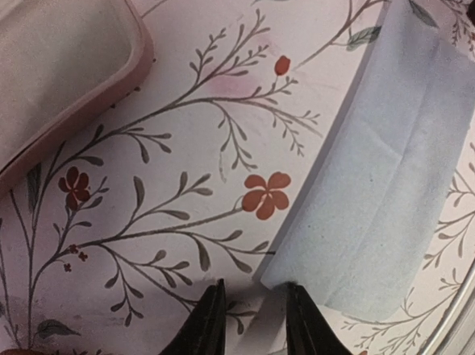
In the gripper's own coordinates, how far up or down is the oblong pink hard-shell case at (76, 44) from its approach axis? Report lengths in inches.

Up by 3.6 in.

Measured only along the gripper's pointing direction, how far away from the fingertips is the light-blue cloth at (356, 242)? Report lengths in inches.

Approx. 0.6 in.

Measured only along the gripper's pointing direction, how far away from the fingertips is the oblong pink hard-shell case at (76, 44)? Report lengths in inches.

Approx. 1.4 in.

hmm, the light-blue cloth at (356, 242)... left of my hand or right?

Right.

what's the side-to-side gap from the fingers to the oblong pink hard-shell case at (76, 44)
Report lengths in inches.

Left by 2.8 in.

